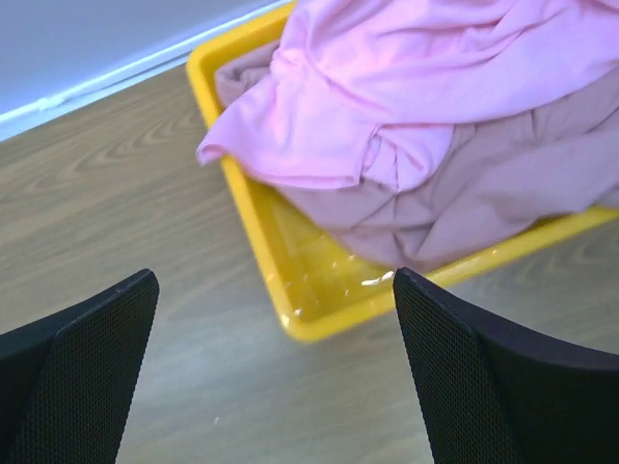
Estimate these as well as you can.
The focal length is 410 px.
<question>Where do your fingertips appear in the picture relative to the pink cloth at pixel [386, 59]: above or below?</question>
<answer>below</answer>
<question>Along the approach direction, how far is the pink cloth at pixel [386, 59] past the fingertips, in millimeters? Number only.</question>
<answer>225</answer>
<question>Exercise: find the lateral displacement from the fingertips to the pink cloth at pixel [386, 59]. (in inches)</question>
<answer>3.3 right</answer>
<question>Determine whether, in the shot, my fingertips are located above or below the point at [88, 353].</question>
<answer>above</answer>
